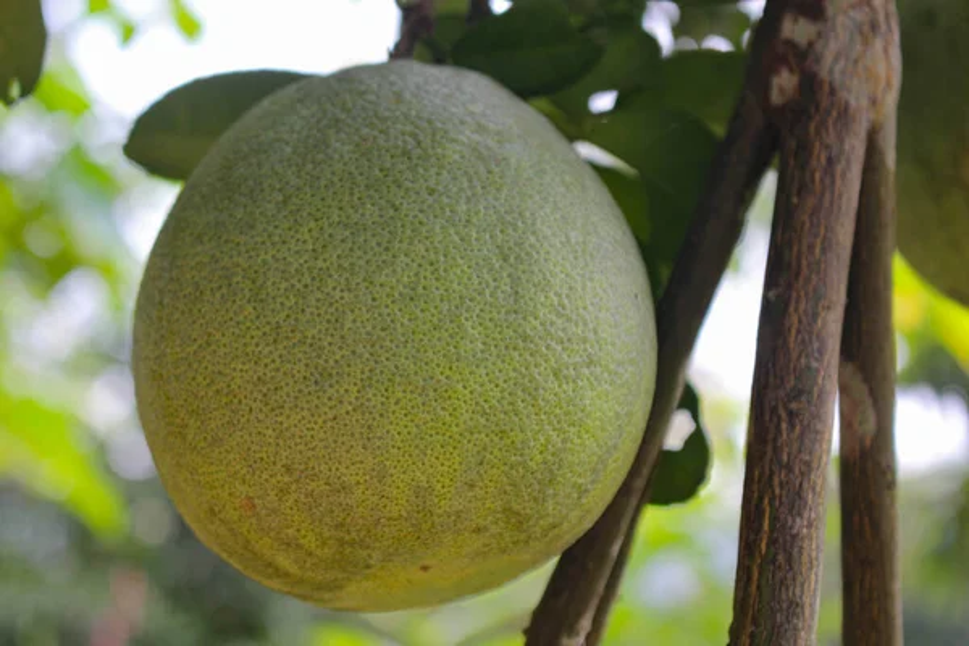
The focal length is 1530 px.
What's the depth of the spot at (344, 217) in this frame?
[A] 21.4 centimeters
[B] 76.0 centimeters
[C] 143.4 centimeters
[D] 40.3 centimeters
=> D
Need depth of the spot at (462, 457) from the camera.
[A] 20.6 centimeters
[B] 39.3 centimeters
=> B
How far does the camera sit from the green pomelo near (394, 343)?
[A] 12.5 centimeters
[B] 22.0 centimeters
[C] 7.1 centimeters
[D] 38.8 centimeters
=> D
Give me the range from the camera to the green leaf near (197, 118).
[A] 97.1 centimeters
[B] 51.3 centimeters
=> B
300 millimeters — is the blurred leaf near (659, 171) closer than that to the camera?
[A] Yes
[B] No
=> B
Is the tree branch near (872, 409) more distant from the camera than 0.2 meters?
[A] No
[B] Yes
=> B
